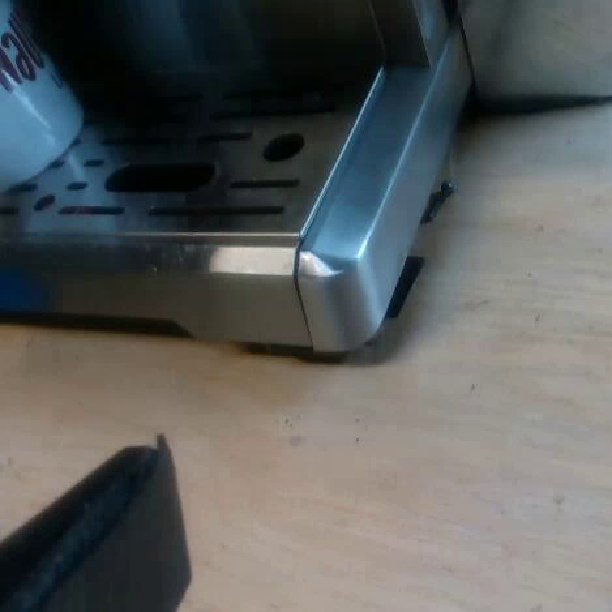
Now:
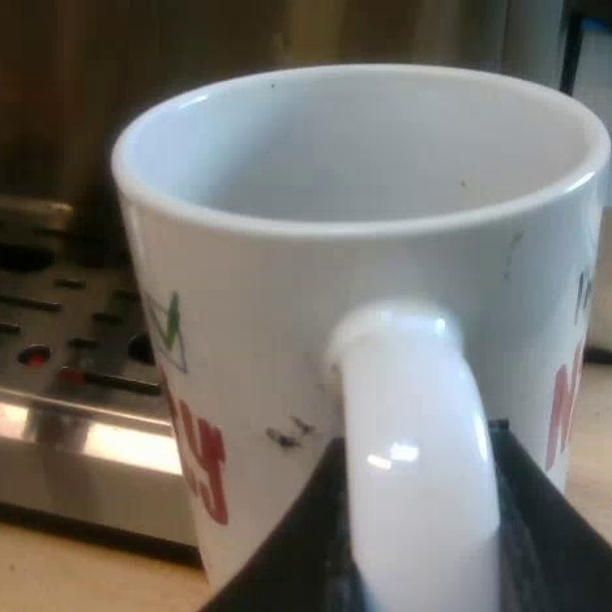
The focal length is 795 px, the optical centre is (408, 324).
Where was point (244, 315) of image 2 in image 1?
out of view
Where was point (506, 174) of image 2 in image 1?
out of view
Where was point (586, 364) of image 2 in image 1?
[533, 112]
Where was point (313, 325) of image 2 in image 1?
out of view
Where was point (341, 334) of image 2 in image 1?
out of view
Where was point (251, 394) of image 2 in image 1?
out of view
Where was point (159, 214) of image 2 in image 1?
out of view
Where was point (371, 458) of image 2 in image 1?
out of view
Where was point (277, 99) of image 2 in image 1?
out of view
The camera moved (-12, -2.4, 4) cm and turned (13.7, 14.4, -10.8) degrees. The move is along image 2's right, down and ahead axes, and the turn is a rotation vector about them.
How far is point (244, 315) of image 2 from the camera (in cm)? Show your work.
Same point in image 1: out of view, so can't triangulate
Depth by eye ≈ 11.4 cm
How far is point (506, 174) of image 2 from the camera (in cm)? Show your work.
Same point in image 1: out of view, so can't triangulate
Depth by eye ≈ 16.8 cm
